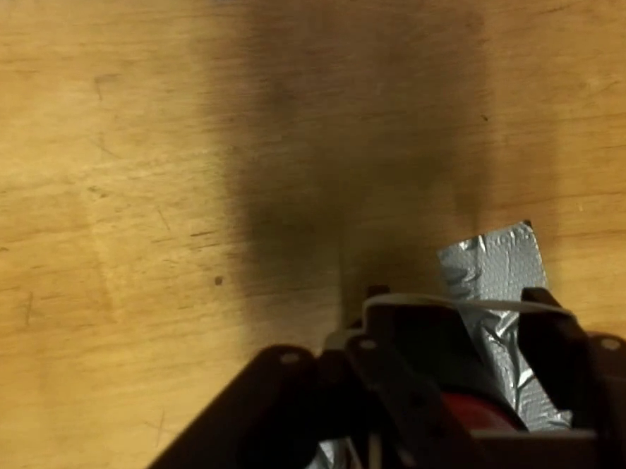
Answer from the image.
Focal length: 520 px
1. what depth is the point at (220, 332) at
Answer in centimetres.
26.4 centimetres
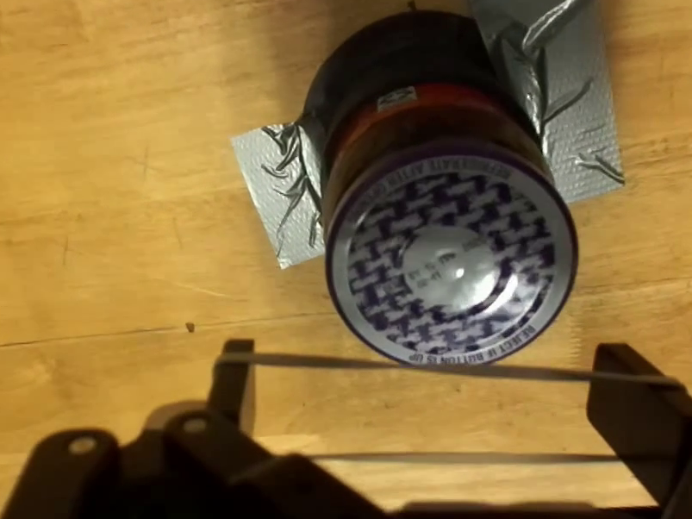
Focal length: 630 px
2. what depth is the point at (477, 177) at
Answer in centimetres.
15.7 centimetres
